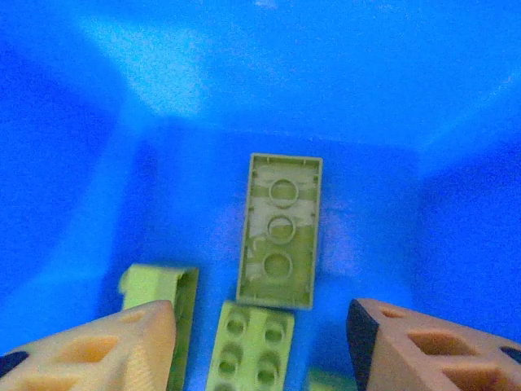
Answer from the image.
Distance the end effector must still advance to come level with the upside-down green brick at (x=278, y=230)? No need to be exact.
2 inches
